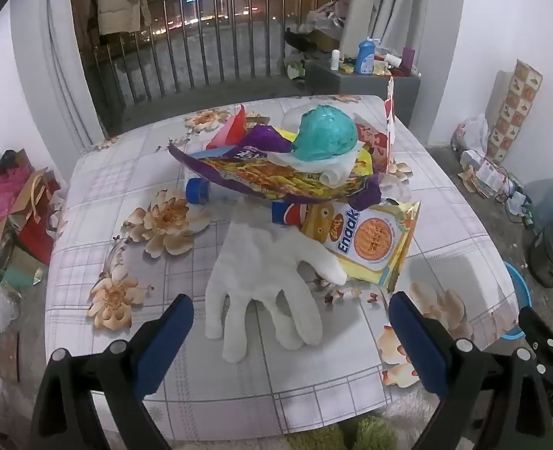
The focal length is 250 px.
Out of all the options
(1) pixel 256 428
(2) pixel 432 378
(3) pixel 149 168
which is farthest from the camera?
(3) pixel 149 168

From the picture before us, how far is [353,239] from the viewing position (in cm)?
22.0

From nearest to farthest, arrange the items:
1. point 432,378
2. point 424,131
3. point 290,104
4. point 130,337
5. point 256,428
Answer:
1. point 432,378
2. point 256,428
3. point 130,337
4. point 290,104
5. point 424,131

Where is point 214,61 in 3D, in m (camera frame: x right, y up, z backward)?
(-0.608, 1.539, -1.884)

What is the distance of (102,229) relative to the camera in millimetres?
297

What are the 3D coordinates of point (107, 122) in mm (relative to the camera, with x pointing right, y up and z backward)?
(-1480, 884, -1609)

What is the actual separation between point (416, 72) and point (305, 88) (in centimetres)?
65.4

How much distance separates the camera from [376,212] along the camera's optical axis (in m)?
0.200

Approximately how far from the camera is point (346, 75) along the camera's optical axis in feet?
2.986

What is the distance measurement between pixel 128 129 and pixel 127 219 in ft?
5.968

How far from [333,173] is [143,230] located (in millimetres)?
249

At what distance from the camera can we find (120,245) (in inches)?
10.93

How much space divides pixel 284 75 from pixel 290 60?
0.174 m

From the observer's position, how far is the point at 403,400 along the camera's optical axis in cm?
15.8

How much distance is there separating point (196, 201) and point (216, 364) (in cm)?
16.8

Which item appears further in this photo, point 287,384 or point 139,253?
point 139,253

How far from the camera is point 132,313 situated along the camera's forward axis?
218mm

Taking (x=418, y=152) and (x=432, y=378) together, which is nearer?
(x=432, y=378)

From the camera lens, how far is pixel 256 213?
0.299 meters

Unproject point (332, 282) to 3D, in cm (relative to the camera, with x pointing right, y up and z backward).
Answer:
(5.4, -5.6, -22.8)

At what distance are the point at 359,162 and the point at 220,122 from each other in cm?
31.7

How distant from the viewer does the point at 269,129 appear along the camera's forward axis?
0.329 metres

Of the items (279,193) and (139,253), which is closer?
(279,193)
